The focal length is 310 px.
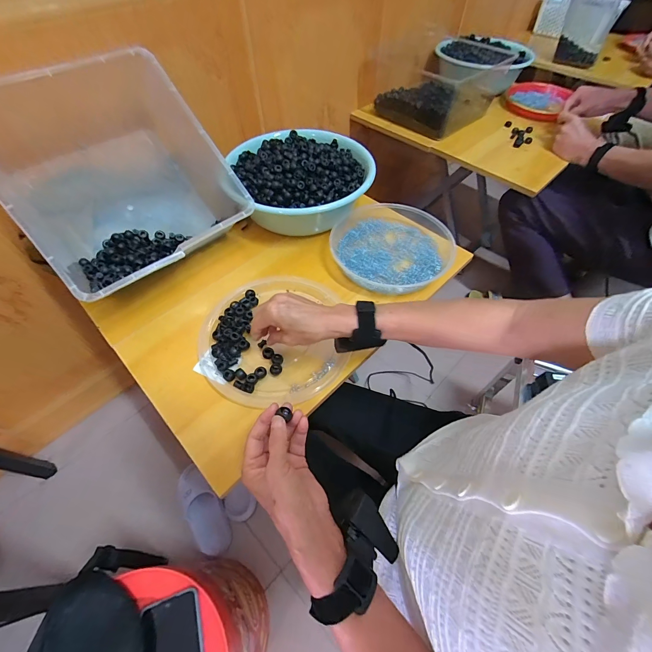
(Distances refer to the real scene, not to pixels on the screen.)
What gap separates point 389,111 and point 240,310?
2.550 ft

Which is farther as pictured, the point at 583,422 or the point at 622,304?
the point at 622,304

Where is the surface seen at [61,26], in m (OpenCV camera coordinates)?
(-0.394, -0.446, 0.469)

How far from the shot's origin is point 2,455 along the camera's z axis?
0.715 meters

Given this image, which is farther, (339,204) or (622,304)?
(339,204)

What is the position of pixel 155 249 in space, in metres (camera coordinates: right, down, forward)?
(-0.307, -0.139, 0.567)

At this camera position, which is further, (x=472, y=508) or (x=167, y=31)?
(x=167, y=31)

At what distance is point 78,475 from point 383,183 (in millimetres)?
1725

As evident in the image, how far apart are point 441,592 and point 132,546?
78.0cm

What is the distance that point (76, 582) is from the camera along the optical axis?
0.444 metres

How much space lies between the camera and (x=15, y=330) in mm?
656

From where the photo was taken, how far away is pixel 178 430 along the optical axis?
0.428 meters

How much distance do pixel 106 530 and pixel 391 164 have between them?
5.669 feet

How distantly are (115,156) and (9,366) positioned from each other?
52.3 cm

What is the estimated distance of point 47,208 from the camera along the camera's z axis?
519 mm

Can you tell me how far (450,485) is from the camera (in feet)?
0.982

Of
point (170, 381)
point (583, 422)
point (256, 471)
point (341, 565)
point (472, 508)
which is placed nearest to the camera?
point (583, 422)

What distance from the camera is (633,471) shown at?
147 millimetres

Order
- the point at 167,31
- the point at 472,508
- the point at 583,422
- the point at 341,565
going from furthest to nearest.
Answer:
1. the point at 167,31
2. the point at 341,565
3. the point at 472,508
4. the point at 583,422

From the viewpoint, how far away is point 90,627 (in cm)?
41.1

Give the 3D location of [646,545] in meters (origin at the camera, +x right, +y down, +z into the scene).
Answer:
(0.137, 0.094, 0.135)

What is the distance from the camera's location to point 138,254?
547 millimetres

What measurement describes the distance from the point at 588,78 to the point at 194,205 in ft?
4.966
